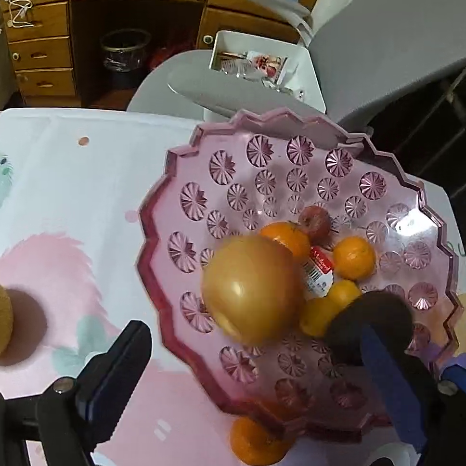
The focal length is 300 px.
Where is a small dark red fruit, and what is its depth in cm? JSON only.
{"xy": [315, 222], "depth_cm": 26.1}
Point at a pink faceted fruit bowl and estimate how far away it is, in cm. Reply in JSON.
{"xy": [197, 170], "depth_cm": 21.6}
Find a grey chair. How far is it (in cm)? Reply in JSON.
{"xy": [399, 31], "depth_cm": 37.2}
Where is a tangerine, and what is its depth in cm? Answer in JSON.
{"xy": [257, 442], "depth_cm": 16.8}
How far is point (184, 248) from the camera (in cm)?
19.9
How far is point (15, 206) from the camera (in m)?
0.215
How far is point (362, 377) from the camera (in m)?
0.198
